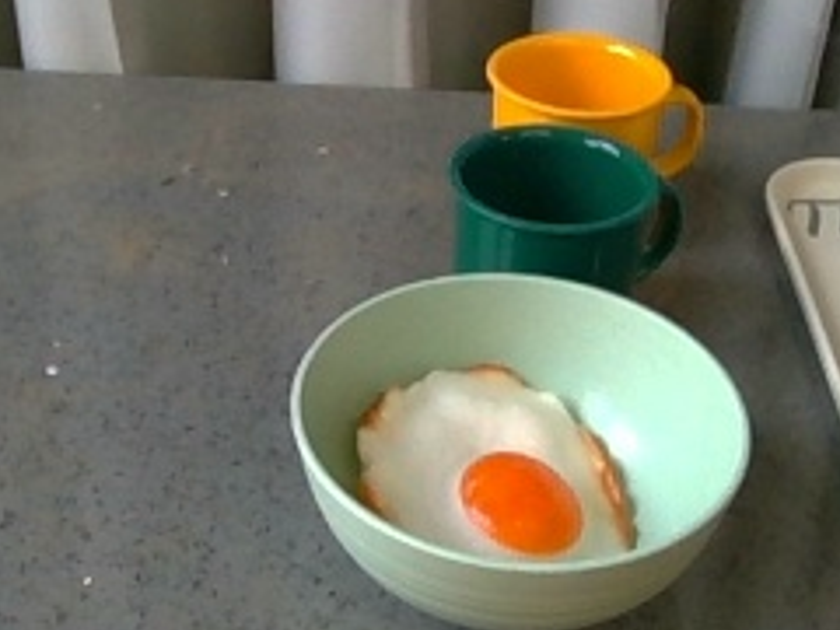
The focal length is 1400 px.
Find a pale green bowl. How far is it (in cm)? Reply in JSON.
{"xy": [656, 397], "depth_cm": 43.7}
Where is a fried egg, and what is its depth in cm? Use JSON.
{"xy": [477, 460], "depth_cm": 42.3}
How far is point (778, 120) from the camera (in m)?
0.68
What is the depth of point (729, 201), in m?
0.61
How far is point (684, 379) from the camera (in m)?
0.43
